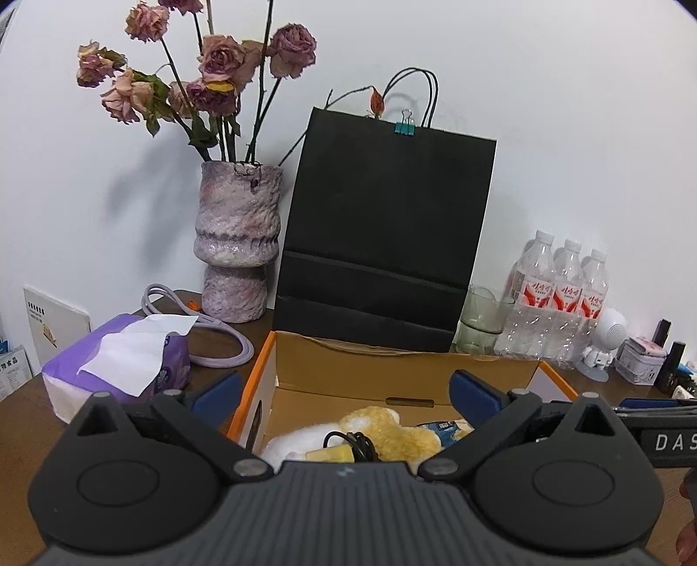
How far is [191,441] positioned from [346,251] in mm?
375

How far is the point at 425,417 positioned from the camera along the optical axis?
34.0cm

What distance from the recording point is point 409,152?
0.39 m

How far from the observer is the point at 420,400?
0.36 m

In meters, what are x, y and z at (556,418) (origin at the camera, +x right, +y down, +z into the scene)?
(0.063, 0.038, 0.078)

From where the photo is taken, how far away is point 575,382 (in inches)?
18.09

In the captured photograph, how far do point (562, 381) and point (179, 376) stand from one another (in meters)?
0.42

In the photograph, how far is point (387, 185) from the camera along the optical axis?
0.40 meters

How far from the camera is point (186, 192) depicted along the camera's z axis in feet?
1.78

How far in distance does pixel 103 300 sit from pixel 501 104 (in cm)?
94.7

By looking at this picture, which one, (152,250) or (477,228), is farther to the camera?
(152,250)

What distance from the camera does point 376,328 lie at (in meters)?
0.45

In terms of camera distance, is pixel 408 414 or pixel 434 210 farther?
pixel 434 210

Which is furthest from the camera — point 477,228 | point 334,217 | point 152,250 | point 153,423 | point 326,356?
point 152,250

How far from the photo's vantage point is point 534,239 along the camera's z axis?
0.47 metres

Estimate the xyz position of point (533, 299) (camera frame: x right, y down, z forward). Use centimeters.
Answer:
(30.2, 1.1, 46.5)

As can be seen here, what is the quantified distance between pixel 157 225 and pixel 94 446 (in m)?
0.64

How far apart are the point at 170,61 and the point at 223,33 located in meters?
0.20

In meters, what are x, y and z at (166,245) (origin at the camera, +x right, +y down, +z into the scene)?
(-0.363, -0.096, 0.580)

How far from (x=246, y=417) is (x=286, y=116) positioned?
1.526 ft

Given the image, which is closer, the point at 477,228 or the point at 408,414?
the point at 408,414

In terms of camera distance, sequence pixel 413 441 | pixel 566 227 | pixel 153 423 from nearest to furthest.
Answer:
1. pixel 153 423
2. pixel 413 441
3. pixel 566 227

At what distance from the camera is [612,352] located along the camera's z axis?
0.53 m
